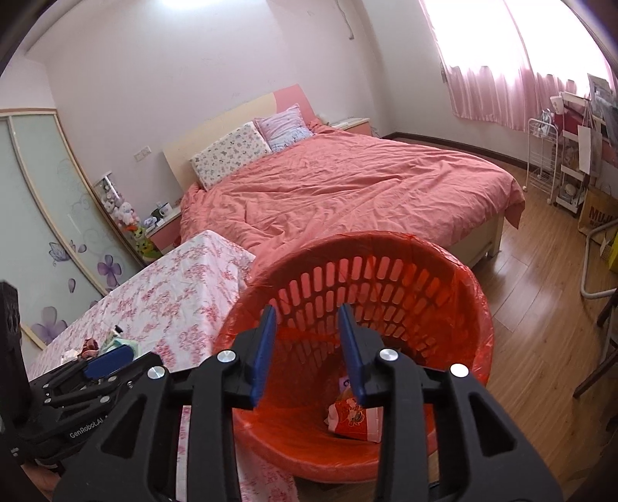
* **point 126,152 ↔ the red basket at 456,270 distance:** 2.549 meters
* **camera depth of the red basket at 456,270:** 0.197 meters
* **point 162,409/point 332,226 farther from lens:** point 332,226
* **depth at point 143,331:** 0.286 meters
